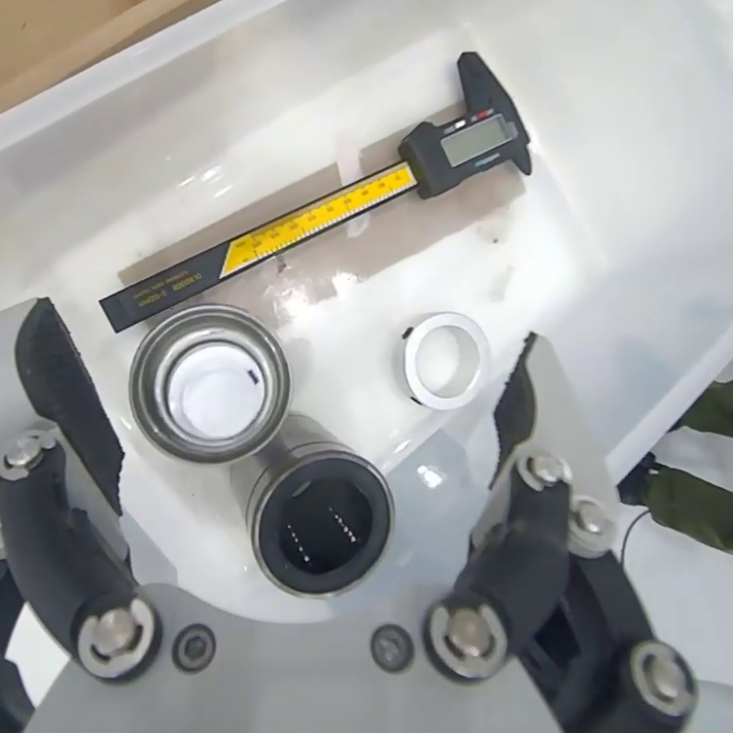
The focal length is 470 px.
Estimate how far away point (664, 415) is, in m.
0.167
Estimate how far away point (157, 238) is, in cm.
20.9
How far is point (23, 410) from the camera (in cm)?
8.9
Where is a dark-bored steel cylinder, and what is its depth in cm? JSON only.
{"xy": [317, 518], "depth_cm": 15.7}
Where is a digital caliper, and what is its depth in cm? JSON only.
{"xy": [342, 206], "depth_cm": 22.4}
